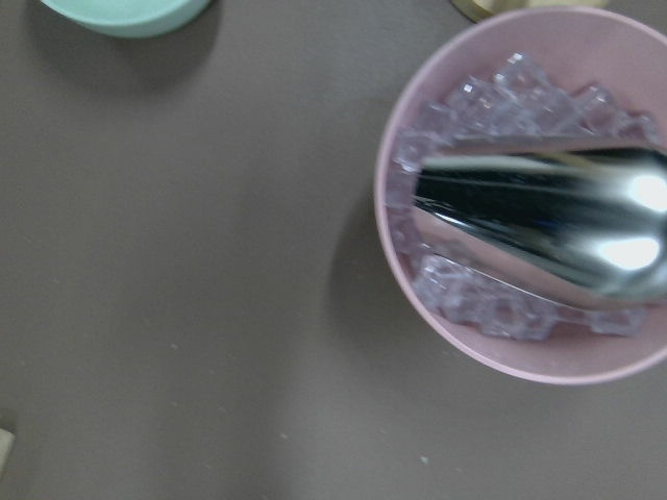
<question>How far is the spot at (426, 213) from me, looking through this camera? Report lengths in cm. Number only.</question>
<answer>25.8</answer>
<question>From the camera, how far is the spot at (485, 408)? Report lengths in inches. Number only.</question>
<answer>13.3</answer>
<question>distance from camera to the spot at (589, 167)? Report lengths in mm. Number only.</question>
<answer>241</answer>
